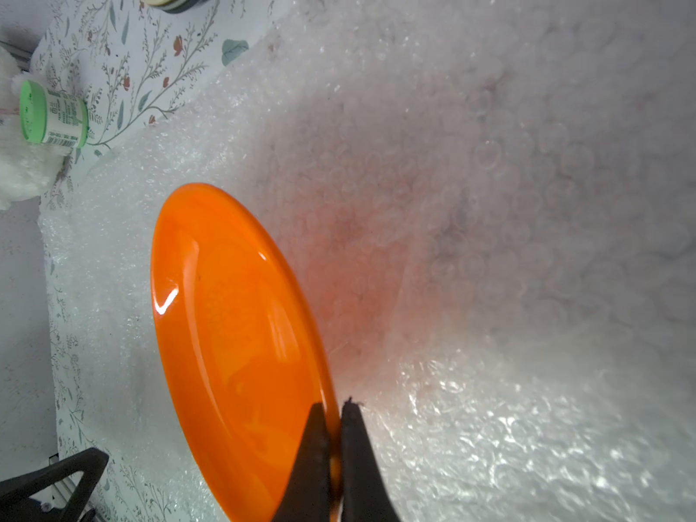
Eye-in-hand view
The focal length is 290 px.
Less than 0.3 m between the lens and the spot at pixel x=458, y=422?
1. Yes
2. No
1
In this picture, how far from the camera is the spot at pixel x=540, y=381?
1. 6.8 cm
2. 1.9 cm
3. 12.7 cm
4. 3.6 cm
3
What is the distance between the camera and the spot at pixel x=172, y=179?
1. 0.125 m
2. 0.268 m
2
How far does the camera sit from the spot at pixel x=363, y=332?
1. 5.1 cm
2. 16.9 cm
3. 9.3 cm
2
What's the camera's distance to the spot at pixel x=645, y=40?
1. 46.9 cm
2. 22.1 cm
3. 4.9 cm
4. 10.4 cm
4
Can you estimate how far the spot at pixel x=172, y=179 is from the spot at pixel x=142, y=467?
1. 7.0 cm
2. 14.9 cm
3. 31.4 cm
3
